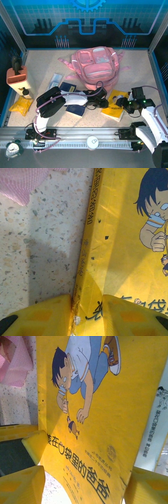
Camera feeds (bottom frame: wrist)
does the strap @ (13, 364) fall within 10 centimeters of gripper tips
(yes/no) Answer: no
